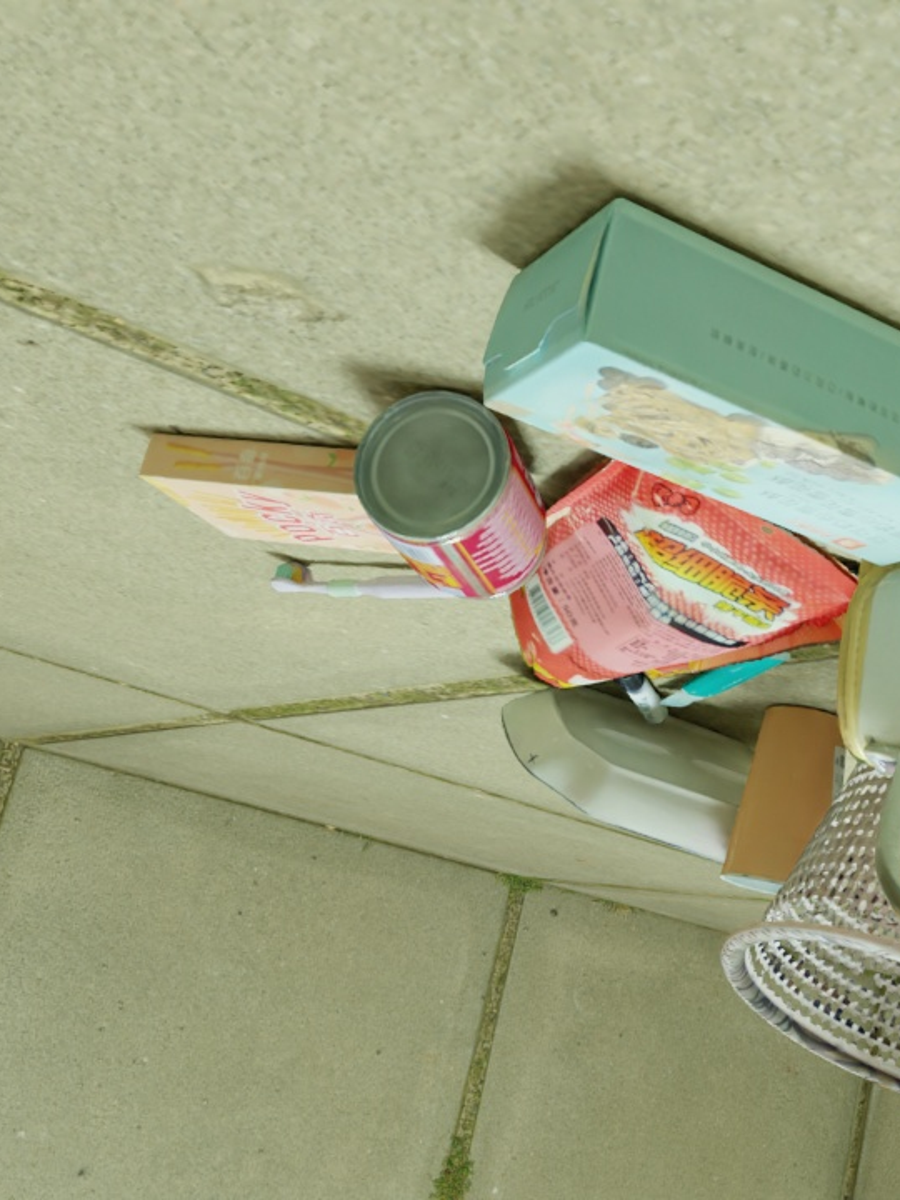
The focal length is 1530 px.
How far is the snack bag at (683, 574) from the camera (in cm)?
70.6
